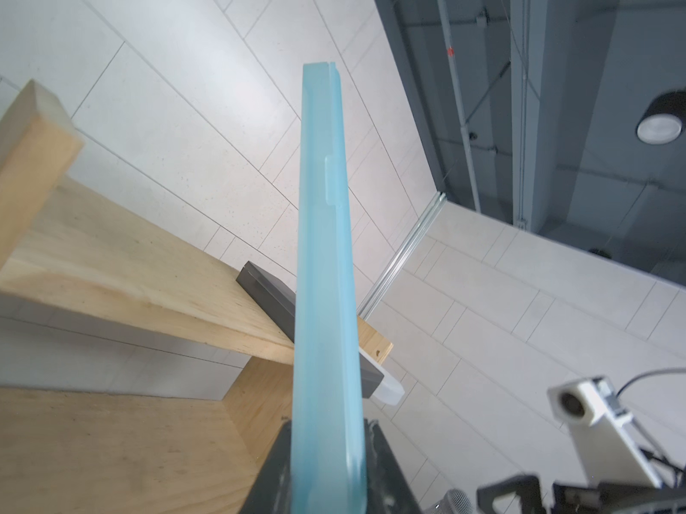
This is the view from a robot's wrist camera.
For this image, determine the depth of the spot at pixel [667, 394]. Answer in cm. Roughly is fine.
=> The spot at pixel [667, 394] sits about 59 centimeters away.
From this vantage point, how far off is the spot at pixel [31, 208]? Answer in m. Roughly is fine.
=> Around 0.10 meters.
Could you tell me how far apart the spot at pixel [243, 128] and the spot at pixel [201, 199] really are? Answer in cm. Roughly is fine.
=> Close to 13 centimeters.
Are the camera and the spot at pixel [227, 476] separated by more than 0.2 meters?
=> Yep.
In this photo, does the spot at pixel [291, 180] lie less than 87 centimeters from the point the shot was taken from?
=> Yep.
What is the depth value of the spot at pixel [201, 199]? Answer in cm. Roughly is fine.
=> The spot at pixel [201, 199] sits about 49 centimeters away.
